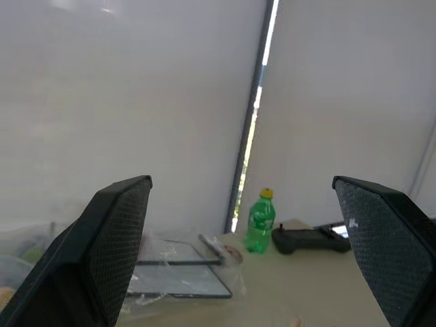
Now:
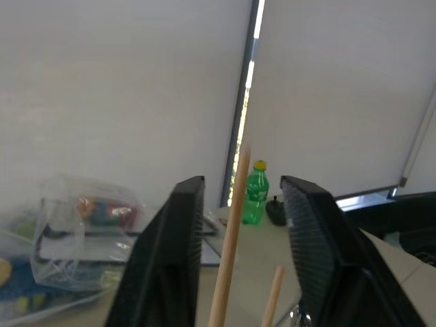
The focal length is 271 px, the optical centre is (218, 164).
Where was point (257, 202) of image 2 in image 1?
[264, 230]
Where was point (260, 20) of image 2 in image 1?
[270, 48]
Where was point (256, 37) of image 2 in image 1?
[265, 64]
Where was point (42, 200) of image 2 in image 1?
[52, 224]
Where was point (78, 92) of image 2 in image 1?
[91, 115]
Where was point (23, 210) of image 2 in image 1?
[32, 234]
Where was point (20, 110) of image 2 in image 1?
[35, 132]
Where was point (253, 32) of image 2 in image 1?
[262, 58]
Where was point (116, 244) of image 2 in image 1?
hidden
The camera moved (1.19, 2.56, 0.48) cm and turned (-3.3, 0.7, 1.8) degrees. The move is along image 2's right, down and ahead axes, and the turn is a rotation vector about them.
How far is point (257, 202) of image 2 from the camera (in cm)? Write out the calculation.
Match in image 1: (264, 230)
Lens distortion: small
Corrected for the turn = (264, 230) rotated by (3.3, -0.7, -1.8) degrees = (262, 212)
Disparity in y = 212 - 202 = 10 px
Pixels from centre = 212 - 164 = 48 px
Depth = (focal length * move down - pixels from centre * move ahead) / disparity = (271 * 2.56 - 48 * 0.48) / 10 = (693.76 - 23.04) / 10 = 670.72 / 10 = 67.1 cm
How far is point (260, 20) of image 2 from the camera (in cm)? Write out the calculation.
Match in image 1: (270, 48)
Lens distortion: small
Corrected for the turn = (270, 48) rotated by (3.3, -0.7, -1.8) degrees = (264, 28)
Disparity in y = 28 - 20 = 8 px, too small to triangulate
Depth: about 84.5 cm
